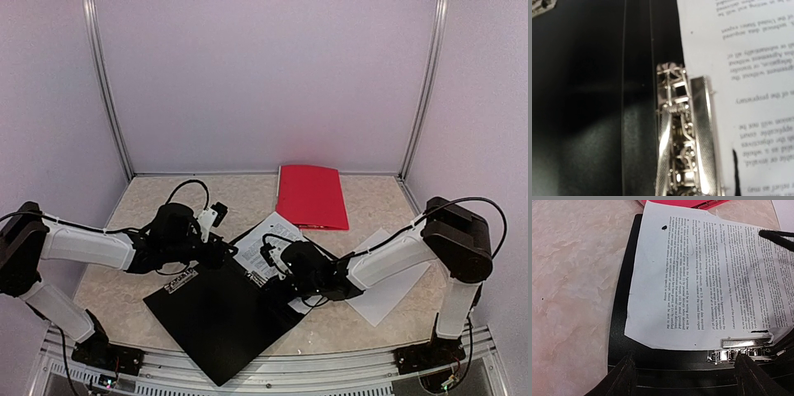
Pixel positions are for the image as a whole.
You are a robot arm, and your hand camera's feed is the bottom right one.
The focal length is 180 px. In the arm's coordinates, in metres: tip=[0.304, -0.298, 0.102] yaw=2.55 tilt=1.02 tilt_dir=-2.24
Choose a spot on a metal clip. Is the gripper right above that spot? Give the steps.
Metal clip: pixel (746, 343)
Spot straight below the gripper: (681, 369)
Gap right in the picture ~ 0.074 m
Gap up in the picture ~ 0.027 m
Picture right, in the arm's axes = (cos(yaw), sin(yaw)) = (cos(2.55), sin(2.55)) = (-0.830, 0.558)
Picture up, in the arm's axes = (-sin(yaw), cos(yaw)) = (-0.558, -0.830)
Move = gap right * picture right + gap up * picture up = 0.074 * (-0.830, 0.558) + 0.027 * (-0.558, -0.830) = (-0.076, 0.019) m
New position = tip + move = (0.304, -0.298) + (-0.076, 0.019) = (0.228, -0.279) m
Length of the move = sqrt((-0.076)**2 + 0.019**2) = 0.078 m
Lined up (within 0.02 m)? 0.078 >= 0.02, so no
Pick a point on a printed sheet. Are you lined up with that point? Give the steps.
Printed sheet: pixel (713, 280)
Spot straight below the gripper: (681, 369)
Gap right in the picture ~ 0.038 m
Gap up in the picture ~ 0.104 m
Picture right, in the arm's axes = (cos(yaw), sin(yaw)) = (cos(2.55), sin(2.55)) = (-0.830, 0.558)
Picture up, in the arm's axes = (-sin(yaw), cos(yaw)) = (-0.558, -0.830)
Move = gap right * picture right + gap up * picture up = 0.038 * (-0.830, 0.558) + 0.104 * (-0.558, -0.830) = (-0.090, -0.065) m
New position = tip + move = (0.304, -0.298) + (-0.090, -0.065) = (0.214, -0.363) m
Length of the move = sqrt((-0.090)**2 + (-0.065)**2) = 0.111 m
Lined up (within 0.02 m)? 0.111 >= 0.02, so no
